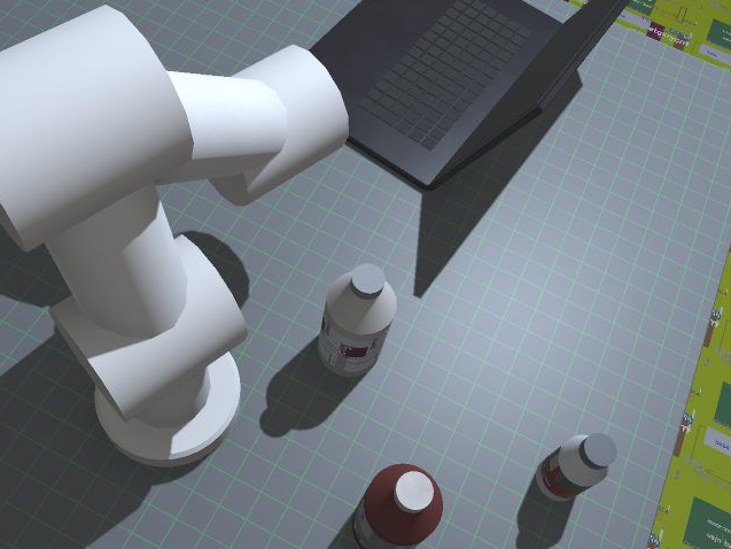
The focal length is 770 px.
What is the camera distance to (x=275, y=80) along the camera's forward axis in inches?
25.96

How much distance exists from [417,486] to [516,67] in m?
0.630

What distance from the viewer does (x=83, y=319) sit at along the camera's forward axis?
554mm

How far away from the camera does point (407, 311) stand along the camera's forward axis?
0.850 metres

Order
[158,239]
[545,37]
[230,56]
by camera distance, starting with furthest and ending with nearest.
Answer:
[545,37] > [230,56] > [158,239]

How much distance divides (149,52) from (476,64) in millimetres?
664

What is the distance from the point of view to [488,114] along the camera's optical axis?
97.7 cm

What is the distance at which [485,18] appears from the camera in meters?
1.063

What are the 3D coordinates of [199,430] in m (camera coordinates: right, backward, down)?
(-0.157, -0.724, 0.146)

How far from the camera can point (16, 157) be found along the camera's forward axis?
399 mm

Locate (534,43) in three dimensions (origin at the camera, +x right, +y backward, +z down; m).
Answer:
(0.230, -1.054, -0.315)

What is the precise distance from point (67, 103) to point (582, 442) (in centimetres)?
51.6

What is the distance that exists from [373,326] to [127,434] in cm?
25.0

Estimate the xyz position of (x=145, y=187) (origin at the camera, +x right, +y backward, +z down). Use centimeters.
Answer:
(-13.9, -48.6, -5.5)

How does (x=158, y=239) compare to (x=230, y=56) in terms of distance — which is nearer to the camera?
(x=158, y=239)

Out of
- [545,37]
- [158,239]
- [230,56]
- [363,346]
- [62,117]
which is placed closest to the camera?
[62,117]

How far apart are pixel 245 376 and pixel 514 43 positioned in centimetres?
58.9

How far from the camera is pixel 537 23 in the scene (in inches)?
42.24

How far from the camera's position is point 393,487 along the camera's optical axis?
0.627 metres

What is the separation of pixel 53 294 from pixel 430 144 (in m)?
0.469

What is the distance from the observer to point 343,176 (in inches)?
36.41
